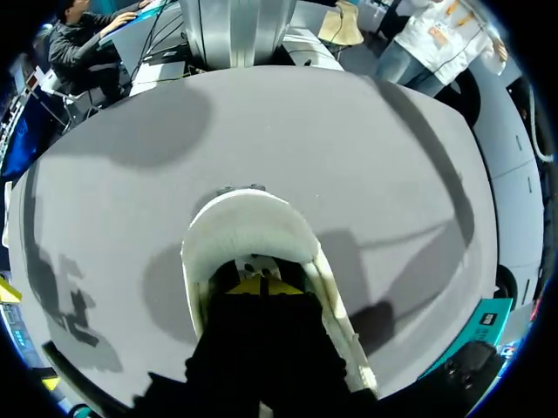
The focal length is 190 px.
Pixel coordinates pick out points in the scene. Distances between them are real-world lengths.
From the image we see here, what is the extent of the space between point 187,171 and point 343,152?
17.5 cm

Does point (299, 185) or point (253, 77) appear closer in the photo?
point (299, 185)

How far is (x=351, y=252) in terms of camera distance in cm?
17.7

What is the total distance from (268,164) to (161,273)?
15.4 centimetres

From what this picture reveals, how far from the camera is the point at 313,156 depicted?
7.56 inches

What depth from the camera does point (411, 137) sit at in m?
0.231

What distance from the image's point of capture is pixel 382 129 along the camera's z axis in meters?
0.220

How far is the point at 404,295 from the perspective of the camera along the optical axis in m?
0.177

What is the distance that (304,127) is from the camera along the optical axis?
0.198m

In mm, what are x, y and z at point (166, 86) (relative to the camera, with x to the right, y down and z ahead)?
(-151, -174, 188)

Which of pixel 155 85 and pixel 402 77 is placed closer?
pixel 155 85

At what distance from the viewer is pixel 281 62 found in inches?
21.45

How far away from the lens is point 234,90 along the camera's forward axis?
0.650 feet

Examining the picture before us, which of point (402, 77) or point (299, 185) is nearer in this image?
point (299, 185)

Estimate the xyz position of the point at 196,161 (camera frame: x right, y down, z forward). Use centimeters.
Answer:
(-7.8, -4.8, 17.4)

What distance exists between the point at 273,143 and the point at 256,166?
3.3 cm

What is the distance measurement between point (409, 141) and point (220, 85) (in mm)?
299

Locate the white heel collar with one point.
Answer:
(248, 226)
